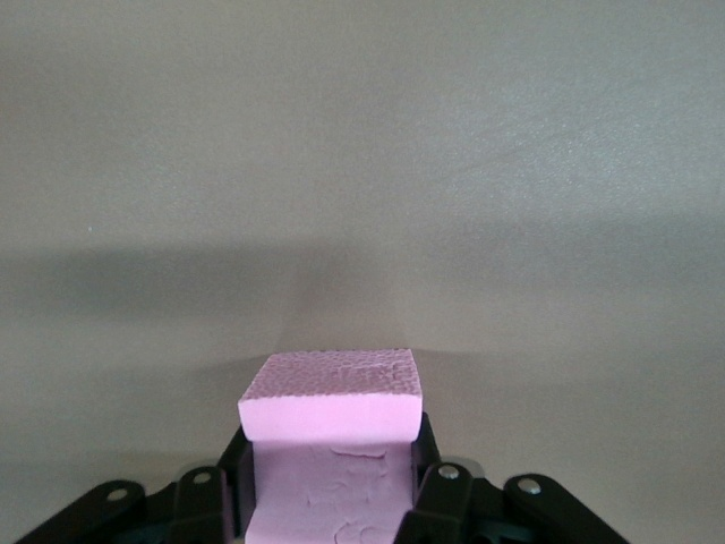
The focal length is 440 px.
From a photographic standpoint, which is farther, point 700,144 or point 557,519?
point 700,144

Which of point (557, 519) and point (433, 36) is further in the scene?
point (433, 36)

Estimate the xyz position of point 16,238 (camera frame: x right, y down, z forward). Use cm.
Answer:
(-15.0, -1.5, 18.6)

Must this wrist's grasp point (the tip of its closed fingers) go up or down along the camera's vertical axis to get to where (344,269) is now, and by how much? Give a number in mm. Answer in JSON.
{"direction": "up", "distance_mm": 62}

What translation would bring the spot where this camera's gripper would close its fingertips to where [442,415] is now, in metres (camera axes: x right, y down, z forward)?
(0.045, 0.003, 0.029)

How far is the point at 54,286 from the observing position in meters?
0.188

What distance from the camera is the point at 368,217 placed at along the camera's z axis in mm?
183

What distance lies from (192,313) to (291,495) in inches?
3.62

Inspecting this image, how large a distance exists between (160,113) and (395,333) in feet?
0.440

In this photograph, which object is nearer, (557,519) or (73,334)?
(557,519)

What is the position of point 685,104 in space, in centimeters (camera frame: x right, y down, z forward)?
(12.9, -6.8, 17.5)

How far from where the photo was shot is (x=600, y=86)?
0.175 metres

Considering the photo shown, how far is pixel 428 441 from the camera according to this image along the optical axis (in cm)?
13.4

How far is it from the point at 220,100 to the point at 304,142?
38 millimetres

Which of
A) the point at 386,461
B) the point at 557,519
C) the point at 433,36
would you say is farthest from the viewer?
the point at 433,36

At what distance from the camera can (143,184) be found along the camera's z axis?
183 millimetres

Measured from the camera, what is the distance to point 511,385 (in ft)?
0.626

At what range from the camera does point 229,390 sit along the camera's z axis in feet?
0.633

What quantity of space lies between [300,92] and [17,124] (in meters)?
0.119

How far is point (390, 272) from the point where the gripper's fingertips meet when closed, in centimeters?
6.8

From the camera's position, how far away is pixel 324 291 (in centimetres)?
18.7

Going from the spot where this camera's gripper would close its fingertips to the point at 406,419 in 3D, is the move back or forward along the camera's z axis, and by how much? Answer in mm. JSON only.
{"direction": "back", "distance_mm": 31}

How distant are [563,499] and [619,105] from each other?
0.499 feet

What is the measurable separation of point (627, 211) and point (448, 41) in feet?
0.332

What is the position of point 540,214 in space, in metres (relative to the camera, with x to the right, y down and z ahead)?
(0.073, -0.025, 0.181)

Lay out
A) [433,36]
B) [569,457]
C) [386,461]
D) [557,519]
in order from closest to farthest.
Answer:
1. [557,519]
2. [386,461]
3. [433,36]
4. [569,457]

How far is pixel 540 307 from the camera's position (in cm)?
18.6
